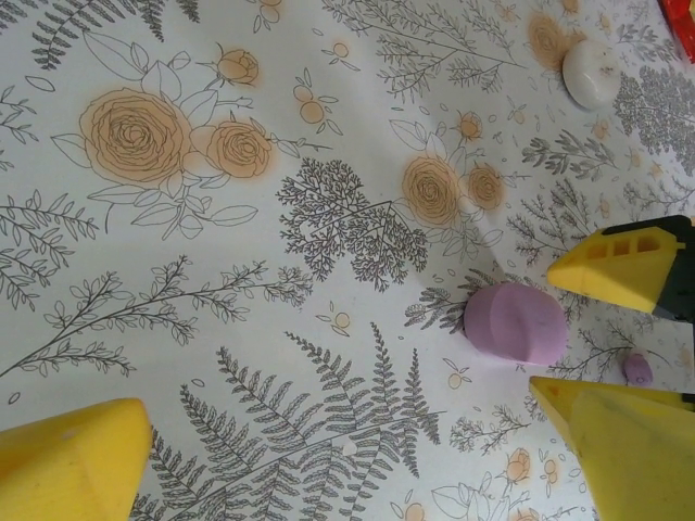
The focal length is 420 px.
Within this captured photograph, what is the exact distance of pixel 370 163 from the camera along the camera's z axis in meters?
0.220

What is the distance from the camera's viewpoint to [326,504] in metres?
0.183

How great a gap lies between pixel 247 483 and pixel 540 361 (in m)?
0.148

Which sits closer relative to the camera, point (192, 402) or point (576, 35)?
point (192, 402)

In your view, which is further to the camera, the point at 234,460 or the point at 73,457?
the point at 234,460

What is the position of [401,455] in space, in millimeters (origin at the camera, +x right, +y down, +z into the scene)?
(24, 94, 203)

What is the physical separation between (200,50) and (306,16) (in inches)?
2.42

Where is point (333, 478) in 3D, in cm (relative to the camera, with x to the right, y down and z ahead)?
(-0.8, 9.6, 18.6)

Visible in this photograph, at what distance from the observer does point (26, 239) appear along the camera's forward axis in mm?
147

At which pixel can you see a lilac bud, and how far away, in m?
(637, 370), 0.285 m

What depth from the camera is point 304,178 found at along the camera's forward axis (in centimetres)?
20.1

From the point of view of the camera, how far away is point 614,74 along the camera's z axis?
0.305 m

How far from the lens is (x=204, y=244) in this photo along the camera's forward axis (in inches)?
6.91

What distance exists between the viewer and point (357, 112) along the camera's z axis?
0.221 metres

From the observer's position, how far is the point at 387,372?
8.12 inches

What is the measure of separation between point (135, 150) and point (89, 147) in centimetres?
1.6

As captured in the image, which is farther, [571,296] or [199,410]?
[571,296]

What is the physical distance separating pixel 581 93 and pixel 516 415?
0.229m
